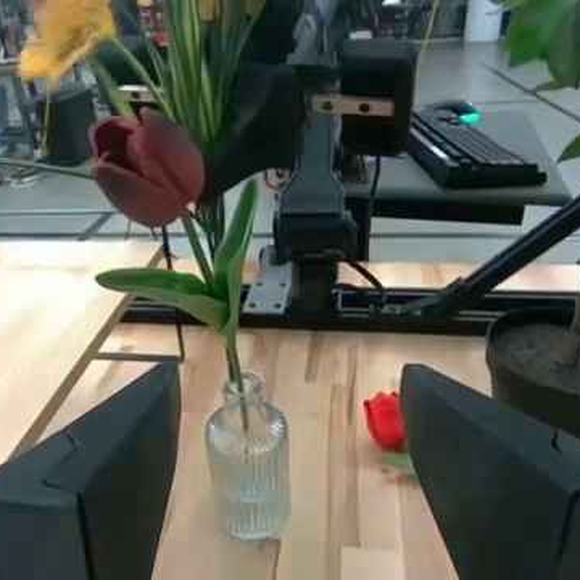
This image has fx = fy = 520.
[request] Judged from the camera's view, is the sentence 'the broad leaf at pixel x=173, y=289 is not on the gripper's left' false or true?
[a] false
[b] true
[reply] a
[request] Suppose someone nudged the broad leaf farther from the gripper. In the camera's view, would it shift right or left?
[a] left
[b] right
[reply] a
